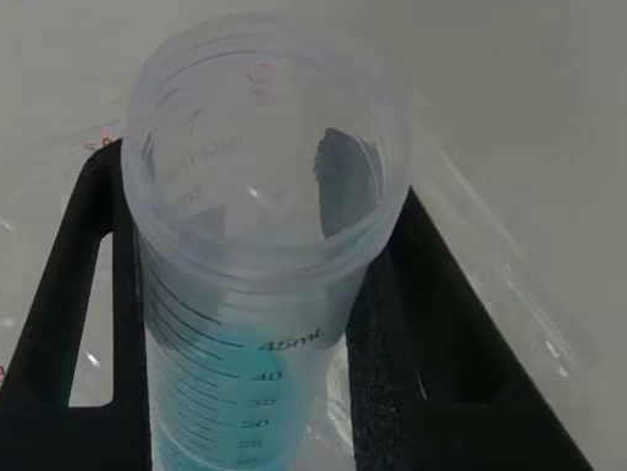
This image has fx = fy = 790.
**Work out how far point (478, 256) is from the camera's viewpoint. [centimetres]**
25.6

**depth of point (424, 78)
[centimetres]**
28.7

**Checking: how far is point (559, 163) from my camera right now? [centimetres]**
28.4

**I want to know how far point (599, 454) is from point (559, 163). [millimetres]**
97

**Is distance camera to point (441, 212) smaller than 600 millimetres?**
yes

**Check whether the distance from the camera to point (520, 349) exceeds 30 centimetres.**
no

